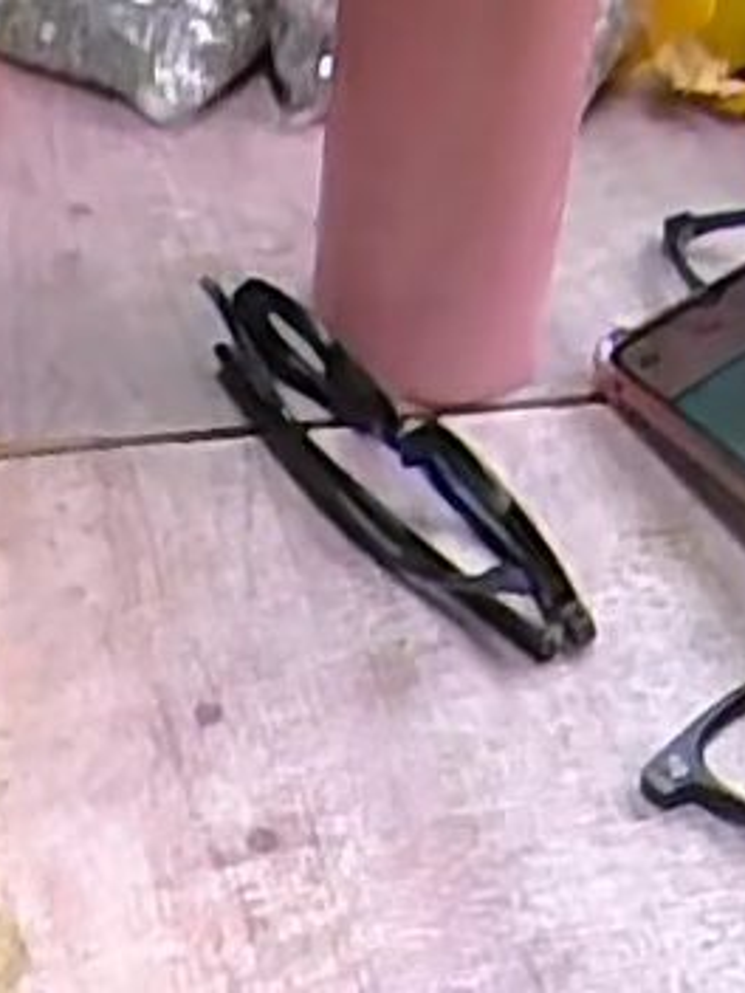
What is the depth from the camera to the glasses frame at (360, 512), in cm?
45.9
